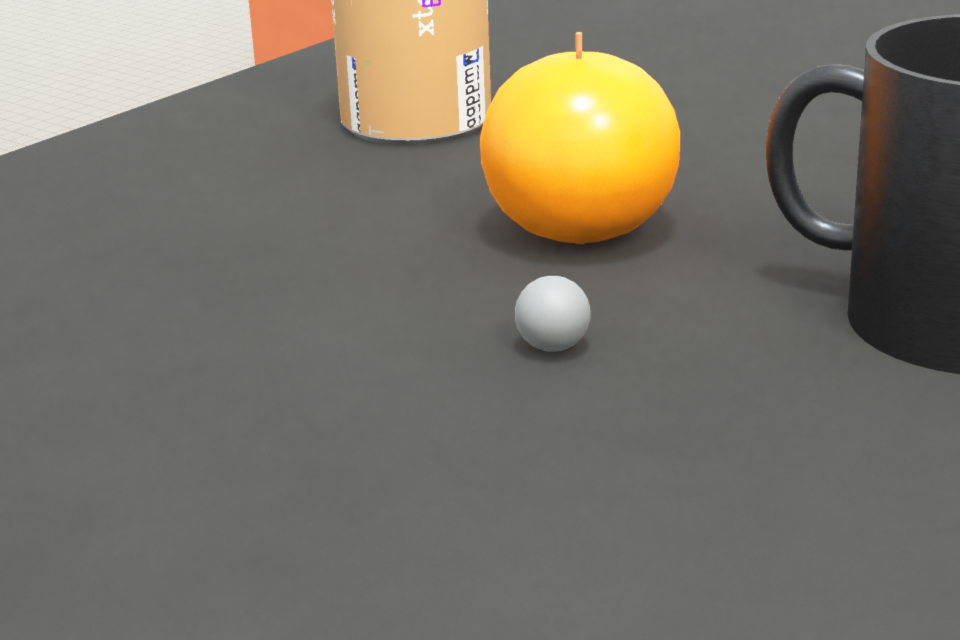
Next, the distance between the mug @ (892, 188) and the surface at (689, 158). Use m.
0.212 meters
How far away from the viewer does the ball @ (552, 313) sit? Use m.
0.562 meters
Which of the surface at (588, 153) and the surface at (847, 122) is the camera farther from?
the surface at (847, 122)
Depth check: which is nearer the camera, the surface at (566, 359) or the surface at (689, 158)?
the surface at (566, 359)
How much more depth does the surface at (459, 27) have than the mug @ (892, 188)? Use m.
0.215 meters
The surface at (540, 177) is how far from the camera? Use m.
0.626 meters
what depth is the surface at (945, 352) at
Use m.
0.551 meters
